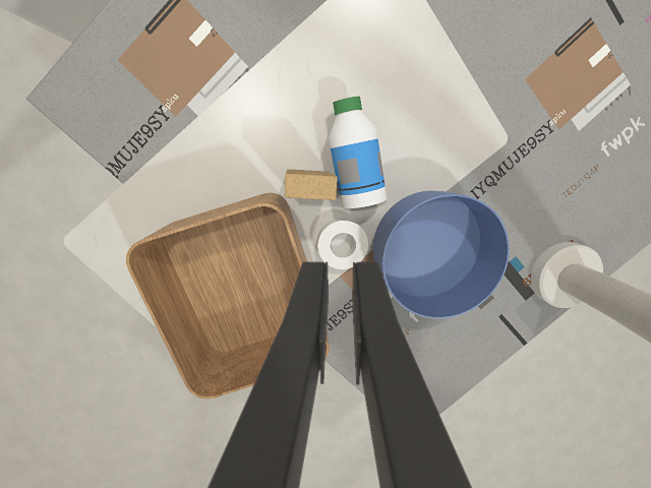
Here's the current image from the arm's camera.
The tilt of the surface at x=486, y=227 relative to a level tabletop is 87°.
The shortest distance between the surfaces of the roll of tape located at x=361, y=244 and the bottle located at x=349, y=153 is 2 cm.
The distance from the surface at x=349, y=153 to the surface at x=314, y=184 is 6 cm.
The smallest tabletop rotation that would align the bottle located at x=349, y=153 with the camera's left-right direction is 79°.
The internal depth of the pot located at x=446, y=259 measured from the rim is 6 cm.
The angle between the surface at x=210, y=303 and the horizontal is 0°.
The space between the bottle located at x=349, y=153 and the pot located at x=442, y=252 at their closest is 2 cm.
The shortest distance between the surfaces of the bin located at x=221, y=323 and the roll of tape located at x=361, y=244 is 2 cm.
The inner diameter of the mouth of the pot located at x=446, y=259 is 14 cm.
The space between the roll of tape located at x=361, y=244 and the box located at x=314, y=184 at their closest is 4 cm.
